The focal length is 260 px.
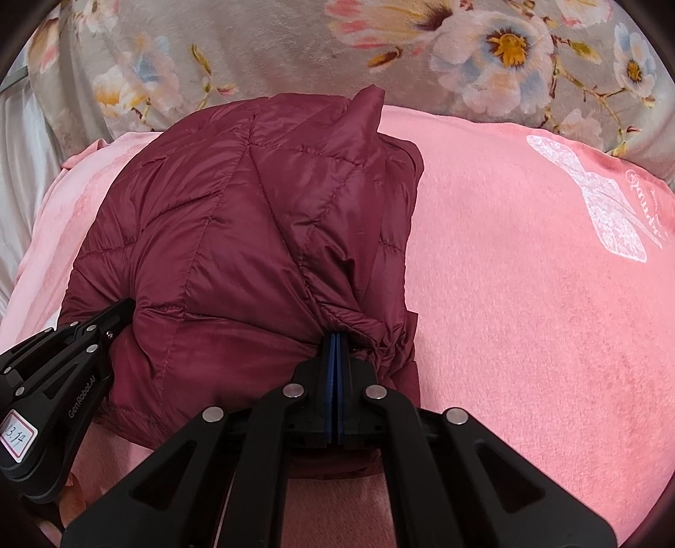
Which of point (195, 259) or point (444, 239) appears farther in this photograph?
point (444, 239)

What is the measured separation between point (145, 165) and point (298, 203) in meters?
0.141

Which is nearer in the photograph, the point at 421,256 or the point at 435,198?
the point at 421,256

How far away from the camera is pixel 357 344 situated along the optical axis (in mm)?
113

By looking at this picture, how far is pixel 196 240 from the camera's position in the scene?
10.8cm

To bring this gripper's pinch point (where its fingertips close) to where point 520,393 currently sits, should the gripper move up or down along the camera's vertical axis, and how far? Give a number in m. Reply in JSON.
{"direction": "down", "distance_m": 0.027}

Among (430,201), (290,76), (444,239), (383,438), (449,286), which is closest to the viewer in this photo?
(383,438)

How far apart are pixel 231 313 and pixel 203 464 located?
67 mm

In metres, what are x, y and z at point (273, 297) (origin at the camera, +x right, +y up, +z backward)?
(-0.026, -0.010, -0.106)

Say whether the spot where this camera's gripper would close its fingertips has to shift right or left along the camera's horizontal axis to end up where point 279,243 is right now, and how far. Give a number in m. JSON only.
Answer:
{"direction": "left", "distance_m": 0.026}

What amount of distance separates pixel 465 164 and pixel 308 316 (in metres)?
0.233

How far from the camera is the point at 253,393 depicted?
0.291 ft

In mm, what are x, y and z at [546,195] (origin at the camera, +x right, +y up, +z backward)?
(222, 82, -199)

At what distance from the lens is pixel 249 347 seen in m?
0.099

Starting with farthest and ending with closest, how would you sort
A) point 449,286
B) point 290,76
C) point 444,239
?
point 290,76 → point 444,239 → point 449,286

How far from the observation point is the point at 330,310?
11.2 centimetres

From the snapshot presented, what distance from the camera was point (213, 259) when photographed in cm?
10.4

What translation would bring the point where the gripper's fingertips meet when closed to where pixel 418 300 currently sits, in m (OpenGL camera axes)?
(0.048, 0.020, -0.023)

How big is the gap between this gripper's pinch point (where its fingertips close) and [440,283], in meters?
0.078

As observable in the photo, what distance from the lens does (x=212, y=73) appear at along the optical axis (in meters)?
0.301

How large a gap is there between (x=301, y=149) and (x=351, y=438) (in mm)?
131

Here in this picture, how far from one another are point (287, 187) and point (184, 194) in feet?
0.200

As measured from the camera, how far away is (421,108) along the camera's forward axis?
0.347 m

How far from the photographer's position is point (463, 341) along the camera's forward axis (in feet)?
0.425

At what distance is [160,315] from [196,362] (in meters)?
0.031

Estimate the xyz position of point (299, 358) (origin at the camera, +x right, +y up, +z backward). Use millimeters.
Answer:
(-16, -35, -103)
